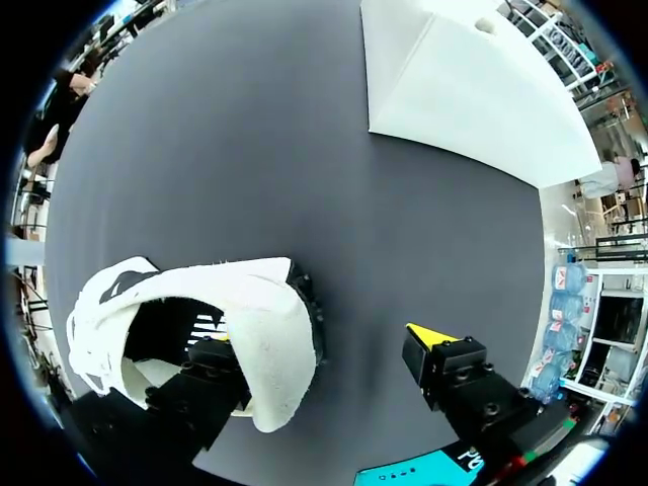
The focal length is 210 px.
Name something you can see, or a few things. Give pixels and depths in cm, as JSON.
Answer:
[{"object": "shoe", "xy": [254, 324], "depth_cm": 6.7}]

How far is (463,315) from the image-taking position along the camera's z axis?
0.190 m

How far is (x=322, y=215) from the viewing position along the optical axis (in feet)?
0.566

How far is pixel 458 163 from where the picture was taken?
197 mm

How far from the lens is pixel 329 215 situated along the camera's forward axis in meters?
0.173

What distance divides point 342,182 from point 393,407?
23.1 cm

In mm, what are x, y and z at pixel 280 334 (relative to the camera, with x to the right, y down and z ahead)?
(-22, 32, 74)

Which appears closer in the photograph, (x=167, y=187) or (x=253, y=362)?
(x=253, y=362)

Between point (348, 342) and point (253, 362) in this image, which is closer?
point (253, 362)

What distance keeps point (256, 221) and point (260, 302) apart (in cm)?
10.4

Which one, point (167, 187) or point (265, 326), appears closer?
point (265, 326)

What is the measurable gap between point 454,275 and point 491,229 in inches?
3.16

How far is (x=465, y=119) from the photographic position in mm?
131

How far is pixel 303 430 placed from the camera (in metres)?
0.159

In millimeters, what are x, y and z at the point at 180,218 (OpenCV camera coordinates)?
(-144, -28, 153)

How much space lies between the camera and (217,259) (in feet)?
0.516

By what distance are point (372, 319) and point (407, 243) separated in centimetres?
7.3

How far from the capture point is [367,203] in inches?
7.03
